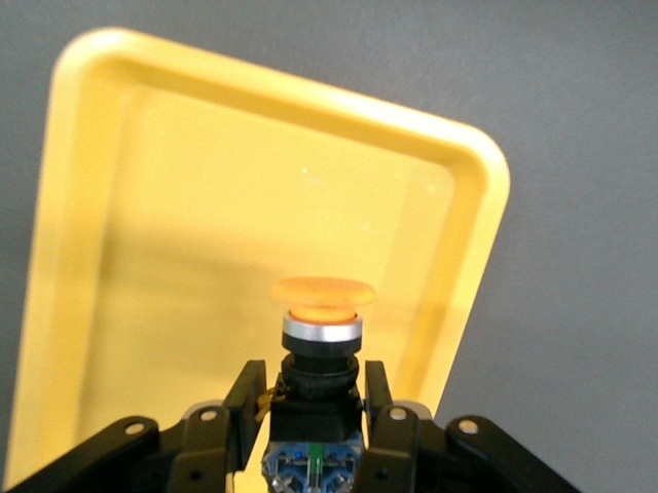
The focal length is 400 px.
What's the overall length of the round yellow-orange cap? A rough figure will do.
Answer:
approx. 3 centimeters
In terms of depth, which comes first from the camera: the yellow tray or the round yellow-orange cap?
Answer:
the round yellow-orange cap
